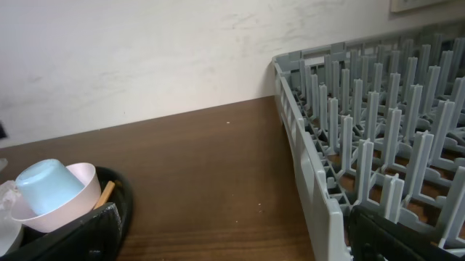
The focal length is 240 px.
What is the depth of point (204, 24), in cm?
53.2
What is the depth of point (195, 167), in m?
0.41
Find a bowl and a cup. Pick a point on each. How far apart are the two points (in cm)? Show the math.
Bowl: at (46, 222), depth ≈ 31.4 cm
Cup: at (49, 185), depth ≈ 32.1 cm
Difference in the image plane ≈ 4.7 cm
Depth difference = 32.1 - 31.4 = 0.7 cm
Straight-line distance = √(difference in the image plane² + depth difference²) = √(4.7² + 0.7²) = 4.8 cm
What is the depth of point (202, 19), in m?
0.53
